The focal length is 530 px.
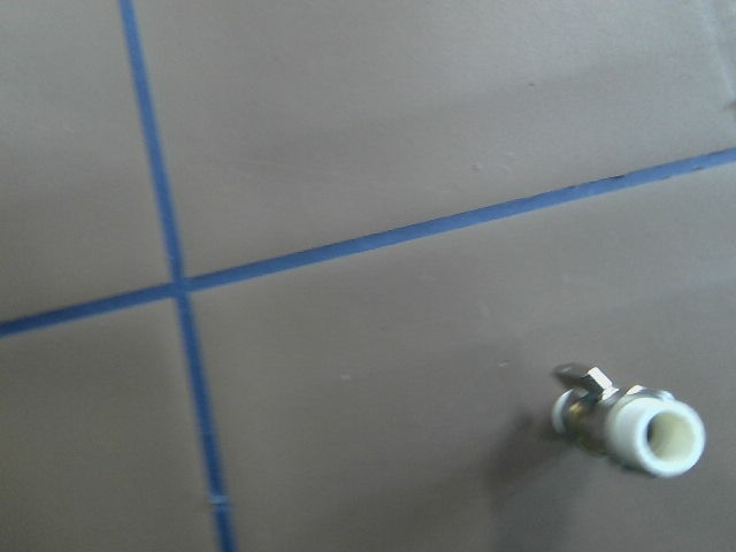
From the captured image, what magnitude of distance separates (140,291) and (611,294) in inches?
12.06

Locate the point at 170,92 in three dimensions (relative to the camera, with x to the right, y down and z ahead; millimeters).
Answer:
(-134, -127, 364)

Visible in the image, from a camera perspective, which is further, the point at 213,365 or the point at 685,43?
the point at 685,43

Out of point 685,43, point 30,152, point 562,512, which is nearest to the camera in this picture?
point 562,512

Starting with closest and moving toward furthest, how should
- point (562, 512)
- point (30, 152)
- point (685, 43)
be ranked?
point (562, 512) → point (30, 152) → point (685, 43)

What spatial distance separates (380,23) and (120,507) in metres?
0.360

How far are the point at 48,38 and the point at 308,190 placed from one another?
0.690 ft

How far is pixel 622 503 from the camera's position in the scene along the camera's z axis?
0.334 m

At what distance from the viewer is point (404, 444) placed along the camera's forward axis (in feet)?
1.100

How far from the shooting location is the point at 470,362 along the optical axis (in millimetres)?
344

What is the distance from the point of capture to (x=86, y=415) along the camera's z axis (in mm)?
333

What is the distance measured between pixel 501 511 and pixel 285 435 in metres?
0.142

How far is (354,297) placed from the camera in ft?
1.140

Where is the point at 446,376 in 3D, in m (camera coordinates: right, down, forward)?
(0.050, 0.062, 0.342)

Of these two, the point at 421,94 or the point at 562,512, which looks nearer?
the point at 562,512

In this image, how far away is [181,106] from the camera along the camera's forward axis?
36.2cm

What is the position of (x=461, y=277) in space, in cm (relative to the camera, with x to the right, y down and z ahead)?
(6.1, -0.1, 35.1)

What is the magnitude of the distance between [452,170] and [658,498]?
0.247 meters

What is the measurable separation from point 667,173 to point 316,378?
27.4cm

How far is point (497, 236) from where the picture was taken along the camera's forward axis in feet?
1.167

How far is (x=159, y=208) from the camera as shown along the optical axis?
35.2 centimetres

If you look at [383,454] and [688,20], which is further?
[688,20]

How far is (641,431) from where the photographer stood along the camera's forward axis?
24.5cm
